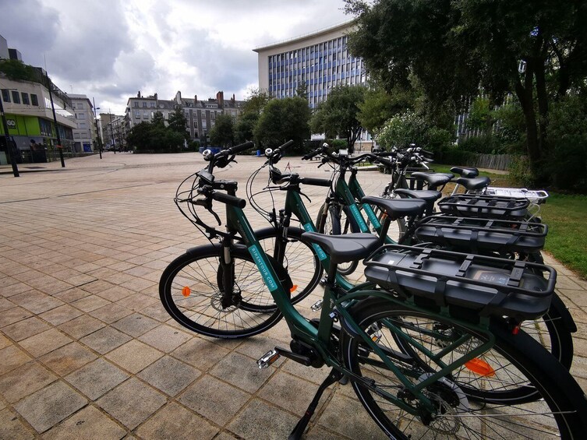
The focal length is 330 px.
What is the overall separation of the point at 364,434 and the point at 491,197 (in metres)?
1.85

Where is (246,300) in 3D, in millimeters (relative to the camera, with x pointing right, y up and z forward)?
(-405, -701, 2899)

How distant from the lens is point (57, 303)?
3242 mm

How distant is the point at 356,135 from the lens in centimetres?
3846

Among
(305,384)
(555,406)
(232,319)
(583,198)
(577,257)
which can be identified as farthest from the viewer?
(583,198)

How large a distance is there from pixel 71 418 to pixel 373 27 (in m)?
12.0

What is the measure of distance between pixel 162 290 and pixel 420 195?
2.15 meters

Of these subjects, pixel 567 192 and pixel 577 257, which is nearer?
pixel 577 257

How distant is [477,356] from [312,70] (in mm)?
85355

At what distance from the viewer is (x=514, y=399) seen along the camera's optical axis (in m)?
1.76

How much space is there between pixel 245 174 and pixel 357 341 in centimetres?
1594

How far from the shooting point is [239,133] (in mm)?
54549

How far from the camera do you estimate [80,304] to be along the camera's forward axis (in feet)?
10.6

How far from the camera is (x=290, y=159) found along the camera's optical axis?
34440 millimetres

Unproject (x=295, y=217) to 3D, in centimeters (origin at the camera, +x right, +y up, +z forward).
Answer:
(1, 2, 309)

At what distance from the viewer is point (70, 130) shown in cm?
6106

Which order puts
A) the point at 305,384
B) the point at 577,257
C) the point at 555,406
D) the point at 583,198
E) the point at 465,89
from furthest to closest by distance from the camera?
1. the point at 465,89
2. the point at 583,198
3. the point at 577,257
4. the point at 305,384
5. the point at 555,406

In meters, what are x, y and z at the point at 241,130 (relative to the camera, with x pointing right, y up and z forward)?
(-8.48, 14.57, 54.39)

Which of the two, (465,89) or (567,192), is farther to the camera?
(465,89)

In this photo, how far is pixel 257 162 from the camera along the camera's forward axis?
30.1m

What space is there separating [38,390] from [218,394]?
113 cm

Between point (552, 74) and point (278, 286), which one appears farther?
point (552, 74)

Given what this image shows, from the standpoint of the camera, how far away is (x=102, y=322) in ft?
9.49
